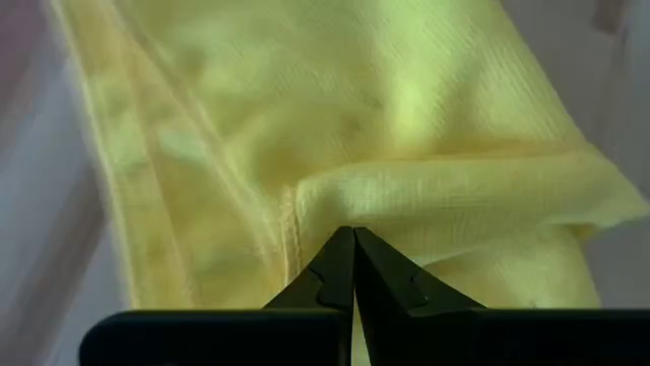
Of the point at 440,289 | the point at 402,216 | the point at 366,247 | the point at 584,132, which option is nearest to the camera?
the point at 440,289

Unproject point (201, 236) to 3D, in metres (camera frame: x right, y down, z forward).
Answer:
(-0.046, 0.018, 0.120)

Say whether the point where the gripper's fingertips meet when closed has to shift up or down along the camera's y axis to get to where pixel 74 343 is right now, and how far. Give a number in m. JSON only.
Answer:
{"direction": "down", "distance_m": 0.036}

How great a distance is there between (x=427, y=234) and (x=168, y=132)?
103 mm

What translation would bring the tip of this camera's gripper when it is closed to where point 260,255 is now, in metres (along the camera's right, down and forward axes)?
(-0.034, 0.006, 0.009)

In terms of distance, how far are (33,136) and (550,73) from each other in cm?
21.5

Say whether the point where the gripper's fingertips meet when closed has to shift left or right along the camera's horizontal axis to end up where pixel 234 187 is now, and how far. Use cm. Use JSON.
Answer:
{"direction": "left", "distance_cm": 4.5}

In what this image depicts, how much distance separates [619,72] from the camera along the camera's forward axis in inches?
5.84

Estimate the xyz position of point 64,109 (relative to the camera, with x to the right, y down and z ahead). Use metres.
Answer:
(-0.101, -0.030, 0.125)

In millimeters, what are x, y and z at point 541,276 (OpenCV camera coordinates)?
(75, 32, 114)

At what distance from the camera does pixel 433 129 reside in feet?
0.40

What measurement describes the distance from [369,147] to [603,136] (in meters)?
0.11

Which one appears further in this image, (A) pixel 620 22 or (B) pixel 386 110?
(A) pixel 620 22

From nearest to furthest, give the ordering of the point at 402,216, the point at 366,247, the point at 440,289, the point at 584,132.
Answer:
the point at 440,289 → the point at 366,247 → the point at 402,216 → the point at 584,132

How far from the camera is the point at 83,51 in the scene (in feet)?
0.42

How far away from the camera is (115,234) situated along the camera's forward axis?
0.12 m

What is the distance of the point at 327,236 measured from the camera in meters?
0.11

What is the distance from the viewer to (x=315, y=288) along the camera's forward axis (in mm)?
65

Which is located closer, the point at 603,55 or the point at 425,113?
the point at 425,113

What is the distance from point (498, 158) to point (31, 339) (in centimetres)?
17.5

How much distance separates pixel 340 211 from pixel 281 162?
29 millimetres

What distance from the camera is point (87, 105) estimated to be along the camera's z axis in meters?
0.12

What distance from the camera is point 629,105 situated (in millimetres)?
146

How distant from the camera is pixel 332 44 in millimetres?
129

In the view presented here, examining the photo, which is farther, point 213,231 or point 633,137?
point 633,137

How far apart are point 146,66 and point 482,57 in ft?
0.42

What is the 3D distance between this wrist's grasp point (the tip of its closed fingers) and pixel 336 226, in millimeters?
9
